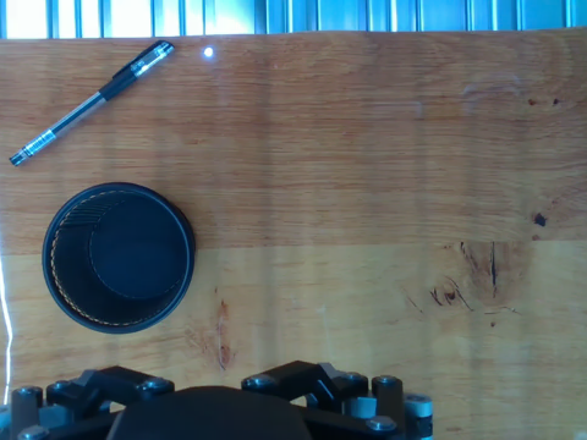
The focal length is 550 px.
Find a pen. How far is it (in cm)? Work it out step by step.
Pixel: (158, 50)
Edge pixels: (14, 164), (168, 42)
Apparent span = √((168 - 14)² + (164 - 42)²) = 196 px
Actual span ≈ 14.7 cm
Distance = focal length × actual span / apparent span = 550 × 14.7 / 196 = 41.2 cm
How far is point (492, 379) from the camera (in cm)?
42.0
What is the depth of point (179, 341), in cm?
41.9
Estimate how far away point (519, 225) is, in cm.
42.1
